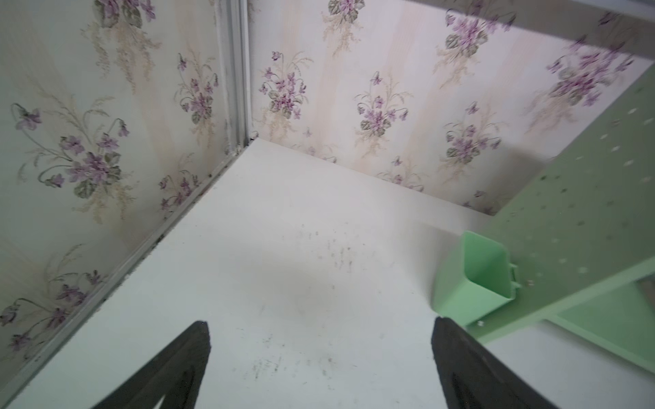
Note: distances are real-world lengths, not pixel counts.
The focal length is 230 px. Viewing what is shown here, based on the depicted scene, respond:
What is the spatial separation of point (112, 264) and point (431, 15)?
0.667 m

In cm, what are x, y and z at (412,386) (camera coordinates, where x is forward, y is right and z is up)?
(29.0, 11.2, -21.9)

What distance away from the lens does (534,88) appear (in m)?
0.439

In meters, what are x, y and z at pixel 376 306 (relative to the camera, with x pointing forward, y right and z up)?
(0.352, 0.080, -0.151)

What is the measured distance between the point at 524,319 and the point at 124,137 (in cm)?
56.3

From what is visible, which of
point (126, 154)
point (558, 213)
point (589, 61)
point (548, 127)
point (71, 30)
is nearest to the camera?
point (71, 30)

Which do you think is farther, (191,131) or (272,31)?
(272,31)

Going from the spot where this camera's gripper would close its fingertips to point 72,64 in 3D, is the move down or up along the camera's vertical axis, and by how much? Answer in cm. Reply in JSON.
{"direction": "up", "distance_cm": 18.8}

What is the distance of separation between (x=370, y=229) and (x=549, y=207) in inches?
10.26

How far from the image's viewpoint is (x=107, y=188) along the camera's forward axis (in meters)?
0.319

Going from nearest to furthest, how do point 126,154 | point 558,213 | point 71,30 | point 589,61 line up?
point 71,30
point 558,213
point 126,154
point 589,61

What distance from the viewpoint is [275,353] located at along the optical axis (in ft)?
0.945

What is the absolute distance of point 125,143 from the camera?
0.328m

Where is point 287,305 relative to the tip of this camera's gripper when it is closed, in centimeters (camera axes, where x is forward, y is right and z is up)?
(23.4, -5.2, -8.9)

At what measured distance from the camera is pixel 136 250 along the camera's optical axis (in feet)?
1.292

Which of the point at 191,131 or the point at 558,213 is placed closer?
the point at 558,213

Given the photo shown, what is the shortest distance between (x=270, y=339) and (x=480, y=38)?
1.913 ft

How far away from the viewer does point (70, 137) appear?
0.262 metres

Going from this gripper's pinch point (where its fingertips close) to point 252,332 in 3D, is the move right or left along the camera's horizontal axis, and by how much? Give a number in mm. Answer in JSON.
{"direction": "left", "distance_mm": 93}

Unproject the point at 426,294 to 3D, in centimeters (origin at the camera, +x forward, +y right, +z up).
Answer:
(38.1, 17.1, -14.4)

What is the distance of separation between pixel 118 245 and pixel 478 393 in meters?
0.467

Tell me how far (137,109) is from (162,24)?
0.122m

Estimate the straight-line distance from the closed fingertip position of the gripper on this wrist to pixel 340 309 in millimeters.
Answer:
264

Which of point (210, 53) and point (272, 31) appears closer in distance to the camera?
point (210, 53)

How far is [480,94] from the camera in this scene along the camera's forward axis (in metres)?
0.467

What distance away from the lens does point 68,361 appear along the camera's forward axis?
0.250 metres

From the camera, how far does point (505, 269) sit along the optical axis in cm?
31.9
